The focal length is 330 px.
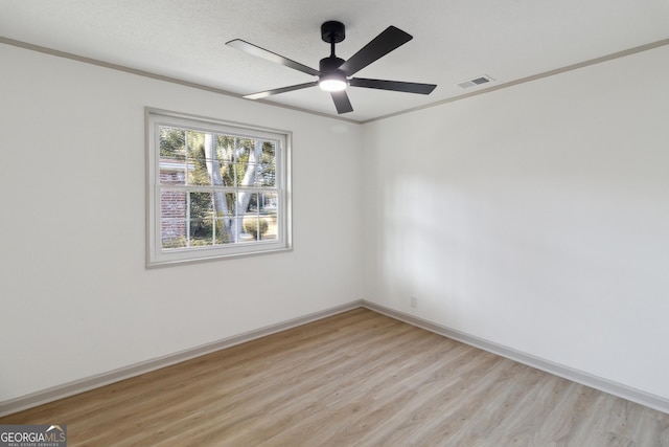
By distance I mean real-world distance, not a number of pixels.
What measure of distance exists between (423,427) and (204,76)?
3241 millimetres

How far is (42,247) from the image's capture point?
2402 mm

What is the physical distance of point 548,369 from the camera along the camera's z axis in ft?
9.48

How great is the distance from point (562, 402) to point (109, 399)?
11.1 feet

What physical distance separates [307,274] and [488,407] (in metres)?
2.31

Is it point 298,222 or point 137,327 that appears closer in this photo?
point 137,327

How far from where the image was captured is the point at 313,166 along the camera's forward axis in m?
4.06

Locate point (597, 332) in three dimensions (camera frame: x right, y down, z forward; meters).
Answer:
(2.09, 0.87, 2.63)

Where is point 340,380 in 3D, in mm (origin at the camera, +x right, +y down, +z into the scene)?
(48, 1310, 2760)

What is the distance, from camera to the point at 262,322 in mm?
3633

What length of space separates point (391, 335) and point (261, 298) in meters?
1.49

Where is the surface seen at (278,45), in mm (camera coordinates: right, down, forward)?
(-396, -1258, 2338)

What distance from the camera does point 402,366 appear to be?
298 centimetres

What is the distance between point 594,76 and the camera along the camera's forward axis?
102 inches

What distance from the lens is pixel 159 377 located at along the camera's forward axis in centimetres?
280

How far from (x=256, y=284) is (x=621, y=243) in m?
3.25

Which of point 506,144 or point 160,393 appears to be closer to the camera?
point 160,393

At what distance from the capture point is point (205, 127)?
3.25 meters

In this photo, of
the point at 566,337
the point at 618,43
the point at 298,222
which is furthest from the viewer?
the point at 298,222

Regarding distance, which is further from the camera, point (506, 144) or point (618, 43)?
point (506, 144)

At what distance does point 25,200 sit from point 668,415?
476 cm

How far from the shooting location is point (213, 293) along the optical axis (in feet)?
10.7

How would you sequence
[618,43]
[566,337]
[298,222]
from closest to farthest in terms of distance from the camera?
1. [618,43]
2. [566,337]
3. [298,222]
